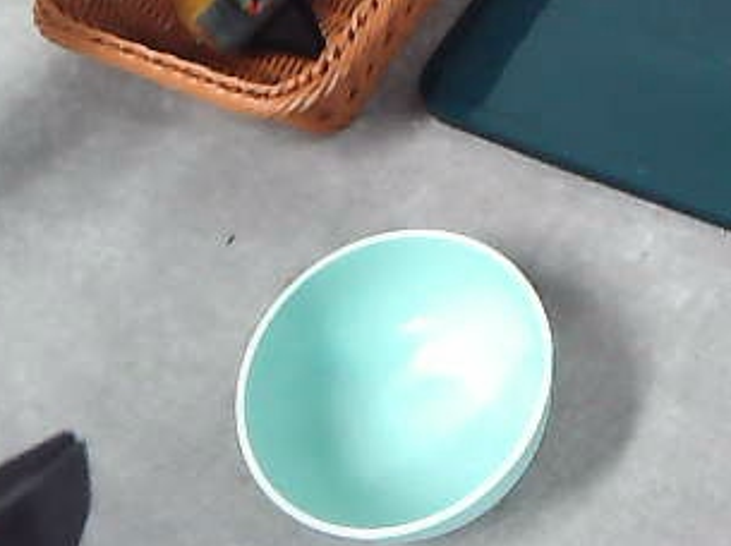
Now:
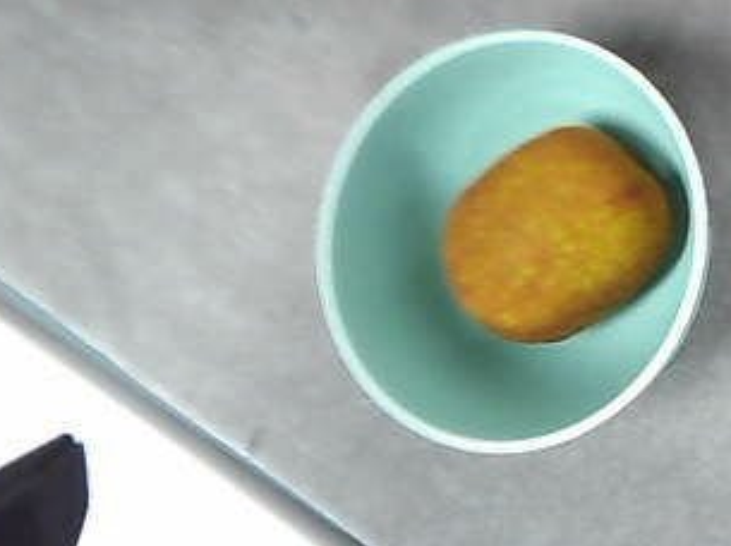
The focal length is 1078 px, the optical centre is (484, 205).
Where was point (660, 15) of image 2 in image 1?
[522, 255]
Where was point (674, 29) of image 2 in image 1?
[532, 265]
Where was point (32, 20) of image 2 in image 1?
out of view
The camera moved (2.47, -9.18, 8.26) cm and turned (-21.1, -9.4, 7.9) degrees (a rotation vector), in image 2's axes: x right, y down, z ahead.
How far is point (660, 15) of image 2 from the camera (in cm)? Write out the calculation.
Same point in image 1: (522, 255)
Lens distortion: small
Without the rotation = (522, 255) rotated by (21.1, 9.4, -7.9) degrees = (688, -177)
Disparity in y = -177 - 15 = -192 px
Pixels from centre = -177 - 205 = -382 px
Depth = (focal length * move down - pixels from centre * move ahead) / disparity = (1078 * (-9.18) - (-382) * 8.26) / (-192) = (-9896.04 - (-3155.32)) / (-192) = -6740.72 / (-192) = 35.1 cm
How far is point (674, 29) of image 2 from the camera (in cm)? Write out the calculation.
Same point in image 1: (532, 265)
Lens distortion: small
Without the rotation = (532, 265) rotated by (21.1, 9.4, -7.9) degrees = (700, -167)
Disparity in y = -167 - 29 = -196 px
Pixels from centre = -167 - 205 = -372 px
Depth = (focal length * move down - pixels from centre * move ahead) / disparity = (1078 * (-9.18) - (-372) * 8.26) / (-196) = (-9896.04 - (-3072.72)) / (-196) = -6823.32 / (-196) = 34.8 cm
